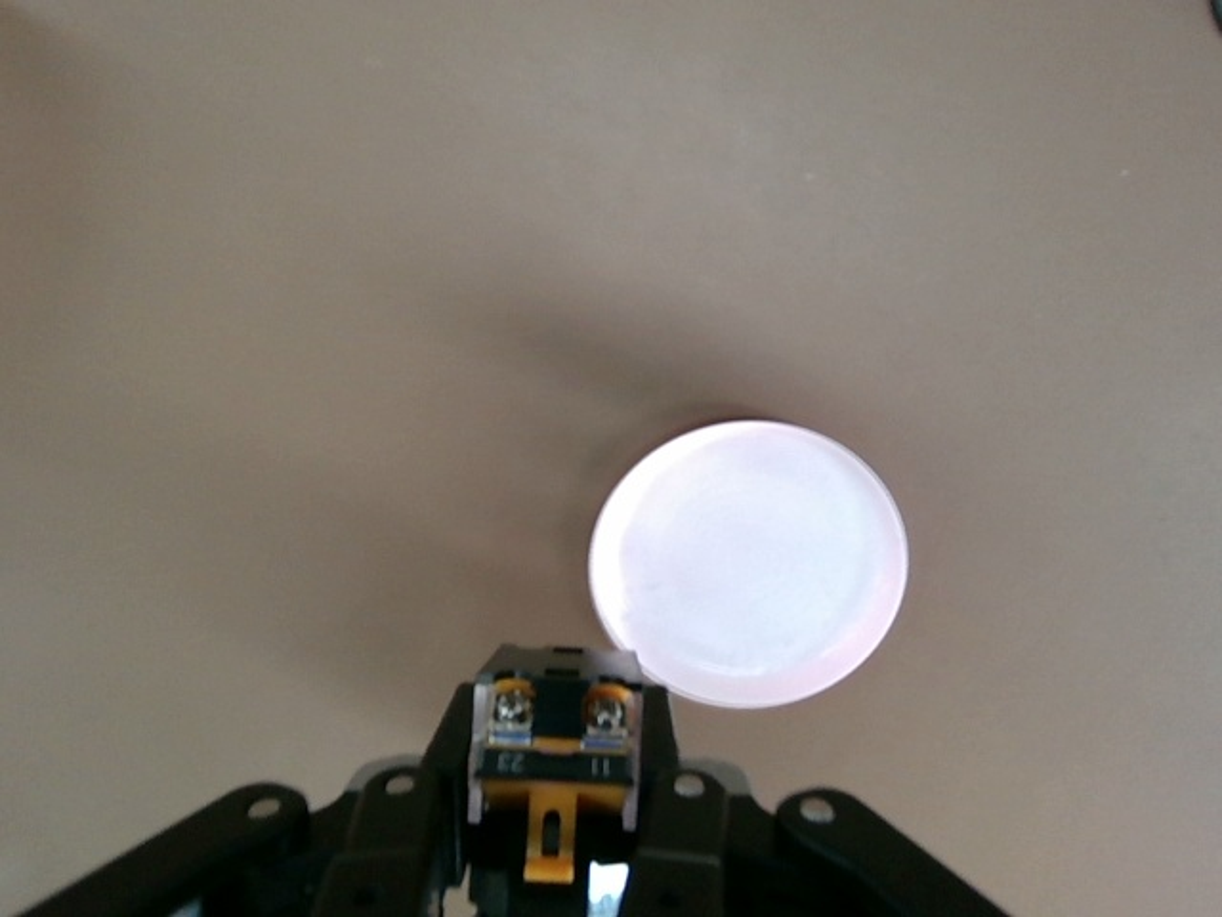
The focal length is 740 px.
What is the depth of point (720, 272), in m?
0.405
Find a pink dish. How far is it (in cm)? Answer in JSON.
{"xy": [751, 562], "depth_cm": 44.6}
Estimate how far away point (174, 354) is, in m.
0.444
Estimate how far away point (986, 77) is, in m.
0.368
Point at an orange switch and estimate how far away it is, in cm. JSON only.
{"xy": [556, 767], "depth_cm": 12.7}
